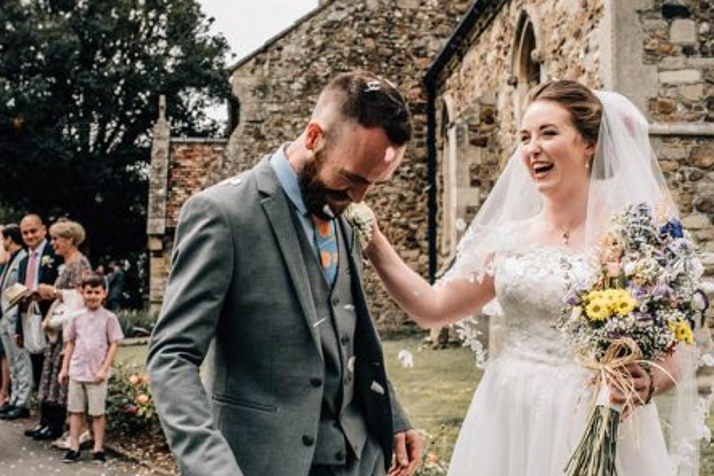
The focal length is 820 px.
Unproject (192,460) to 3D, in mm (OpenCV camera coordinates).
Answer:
(-387, 523, 1919)

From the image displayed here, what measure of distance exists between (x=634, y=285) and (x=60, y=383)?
662cm

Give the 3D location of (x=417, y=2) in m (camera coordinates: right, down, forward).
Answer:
(1.39, -5.43, 18.99)

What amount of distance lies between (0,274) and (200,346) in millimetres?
8342

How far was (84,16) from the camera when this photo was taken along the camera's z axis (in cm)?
3424

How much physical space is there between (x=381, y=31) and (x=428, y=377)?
33.7 ft

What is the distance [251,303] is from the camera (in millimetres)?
2185

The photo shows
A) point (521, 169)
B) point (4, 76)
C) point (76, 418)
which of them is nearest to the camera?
point (521, 169)

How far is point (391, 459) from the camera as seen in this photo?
2.53 meters

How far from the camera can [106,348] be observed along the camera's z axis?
24.2 feet

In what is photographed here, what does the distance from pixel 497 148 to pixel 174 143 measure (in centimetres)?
1143

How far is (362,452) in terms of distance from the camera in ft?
7.87

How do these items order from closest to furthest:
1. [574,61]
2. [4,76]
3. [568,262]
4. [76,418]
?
1. [568,262]
2. [76,418]
3. [574,61]
4. [4,76]

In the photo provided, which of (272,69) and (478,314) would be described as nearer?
(478,314)

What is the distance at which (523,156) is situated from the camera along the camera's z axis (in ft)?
10.2

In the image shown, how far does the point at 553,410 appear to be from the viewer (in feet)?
9.38

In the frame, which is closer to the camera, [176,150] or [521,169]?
[521,169]

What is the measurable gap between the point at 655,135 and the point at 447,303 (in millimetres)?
6391

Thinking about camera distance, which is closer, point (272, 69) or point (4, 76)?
point (272, 69)

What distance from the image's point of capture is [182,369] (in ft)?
6.64

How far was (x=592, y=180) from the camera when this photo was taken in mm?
3045

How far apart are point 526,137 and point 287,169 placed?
1107mm

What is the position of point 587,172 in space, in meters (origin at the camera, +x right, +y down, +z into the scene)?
(0.88, -0.25, 3.12)
